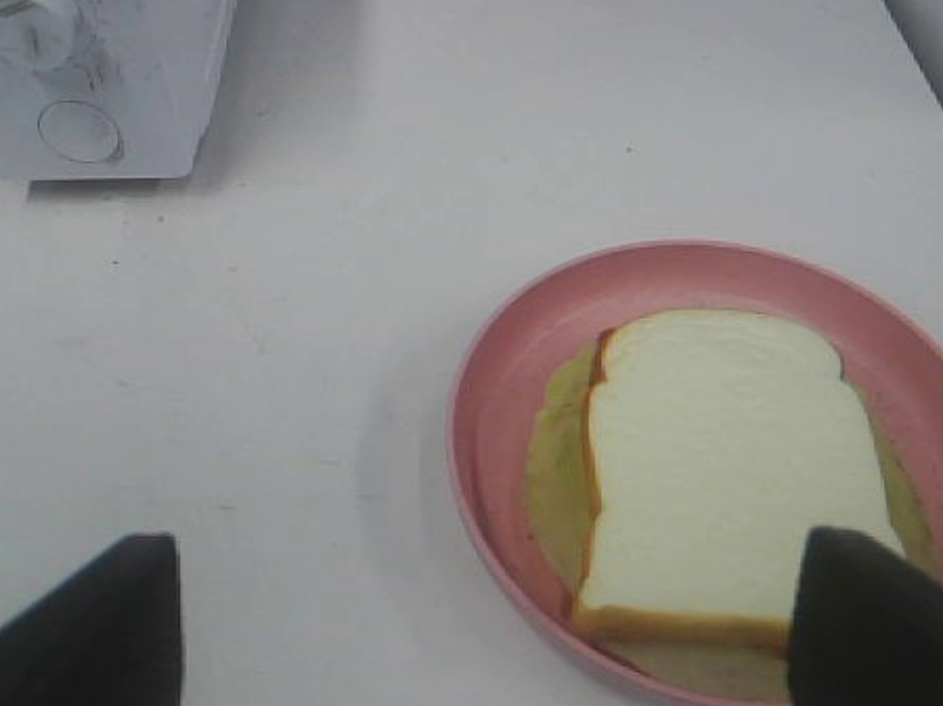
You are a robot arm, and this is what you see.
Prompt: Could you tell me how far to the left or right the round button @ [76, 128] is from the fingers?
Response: 183 mm left or so.

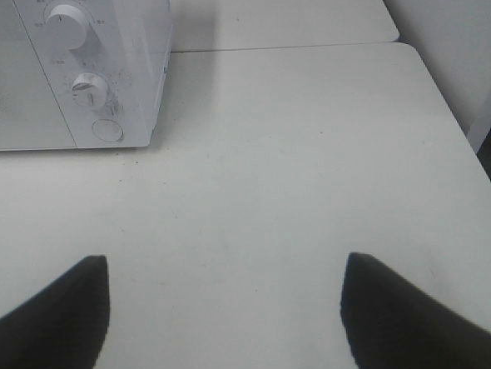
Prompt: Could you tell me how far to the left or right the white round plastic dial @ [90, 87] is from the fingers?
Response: 134 mm left or so.

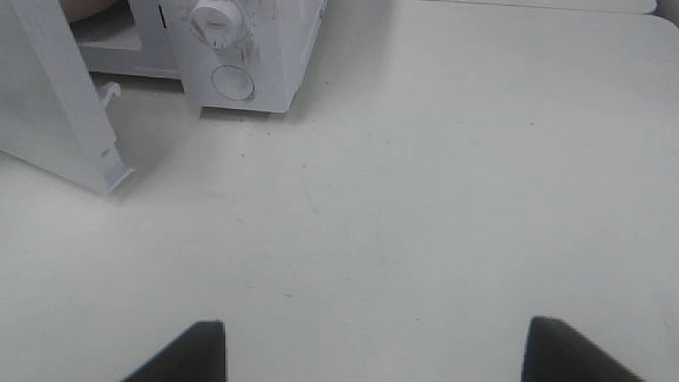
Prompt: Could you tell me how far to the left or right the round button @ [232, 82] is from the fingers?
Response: 114 mm left or so.

